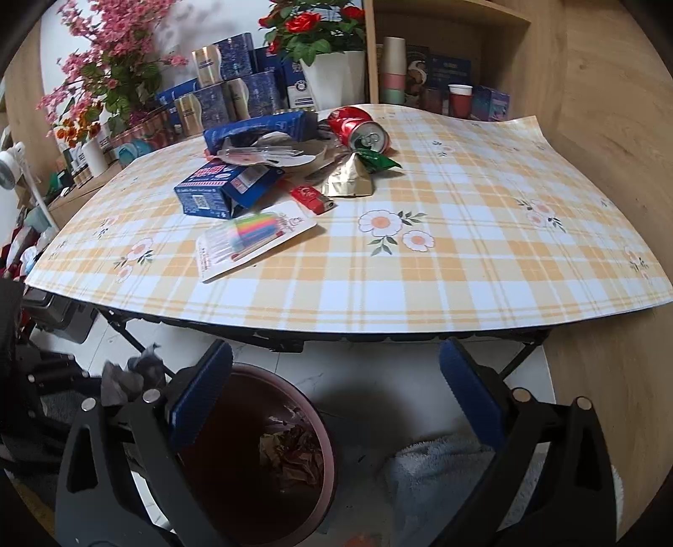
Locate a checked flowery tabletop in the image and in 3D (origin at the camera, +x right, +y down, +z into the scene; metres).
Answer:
(462, 261), at (0.098, -0.007, 0.186)

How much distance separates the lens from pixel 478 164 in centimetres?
31.2

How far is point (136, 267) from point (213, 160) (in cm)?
16.2

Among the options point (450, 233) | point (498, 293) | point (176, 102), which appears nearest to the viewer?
point (498, 293)

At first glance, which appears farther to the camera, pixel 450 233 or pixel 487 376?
pixel 450 233

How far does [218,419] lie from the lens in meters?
0.335

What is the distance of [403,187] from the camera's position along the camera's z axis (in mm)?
267

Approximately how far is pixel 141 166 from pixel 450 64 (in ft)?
3.252

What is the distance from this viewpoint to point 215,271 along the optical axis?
19.8 cm

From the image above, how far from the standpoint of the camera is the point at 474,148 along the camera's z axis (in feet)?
1.176

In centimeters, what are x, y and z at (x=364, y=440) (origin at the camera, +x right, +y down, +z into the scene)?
(6.1, 38.7, 49.4)

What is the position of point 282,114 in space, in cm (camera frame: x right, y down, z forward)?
(-6.9, -19.6, 28.2)

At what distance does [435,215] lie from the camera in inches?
9.01

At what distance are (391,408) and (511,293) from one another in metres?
0.494

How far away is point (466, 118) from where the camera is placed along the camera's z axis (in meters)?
0.548

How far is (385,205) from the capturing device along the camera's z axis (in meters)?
0.243

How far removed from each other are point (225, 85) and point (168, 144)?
0.999ft

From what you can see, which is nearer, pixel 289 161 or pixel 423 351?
pixel 289 161
